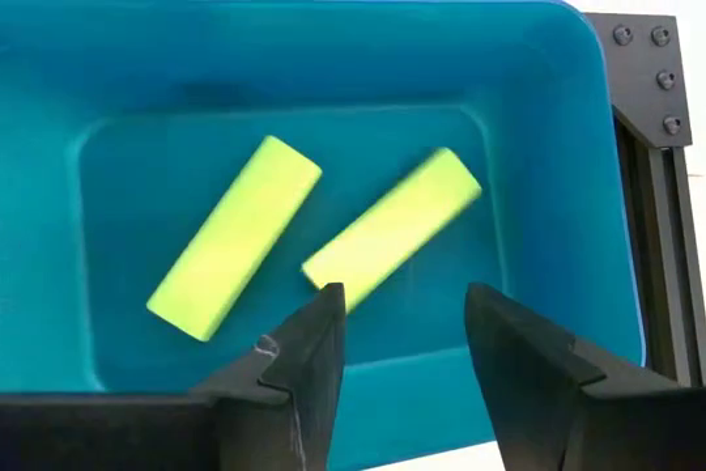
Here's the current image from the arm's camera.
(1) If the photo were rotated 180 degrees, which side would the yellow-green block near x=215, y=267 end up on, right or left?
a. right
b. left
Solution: a. right
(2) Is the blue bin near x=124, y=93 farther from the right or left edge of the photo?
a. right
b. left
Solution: a. right
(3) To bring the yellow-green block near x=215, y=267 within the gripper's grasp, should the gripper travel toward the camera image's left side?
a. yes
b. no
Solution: a. yes
